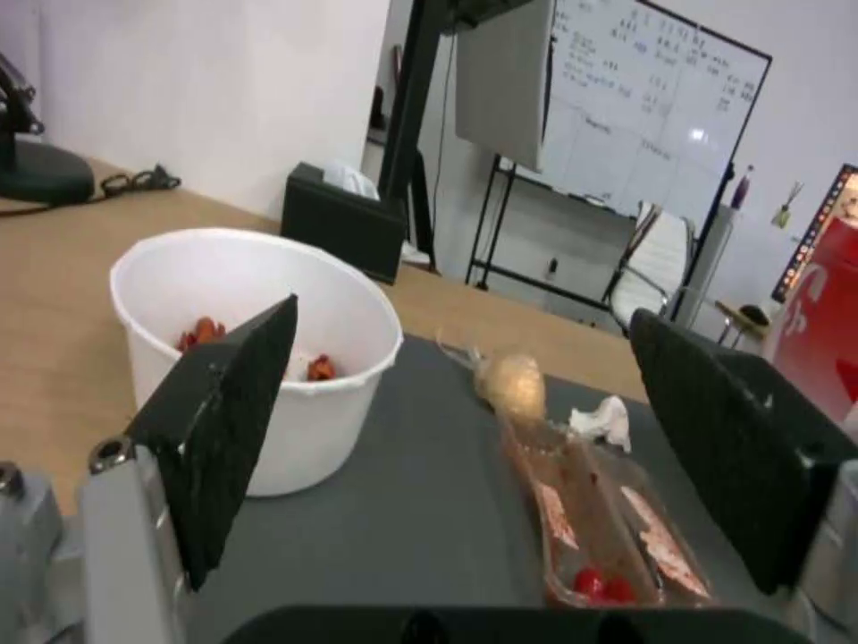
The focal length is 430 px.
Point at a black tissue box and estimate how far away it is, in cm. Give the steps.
Location: (358, 229)
Edge pixels: (285, 195), (400, 248)
Size in the image = √((400 − 285)² + (248 − 195)²) = 127 px
Real size ≈ 19.7 cm
Distance = focal length × real size / size in the image = 430 × 19.7 / 127 = 66.7 cm
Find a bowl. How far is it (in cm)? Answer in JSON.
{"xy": [177, 278], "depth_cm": 40.4}
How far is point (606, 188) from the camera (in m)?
2.98
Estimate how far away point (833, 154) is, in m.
3.08
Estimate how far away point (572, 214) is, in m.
3.19
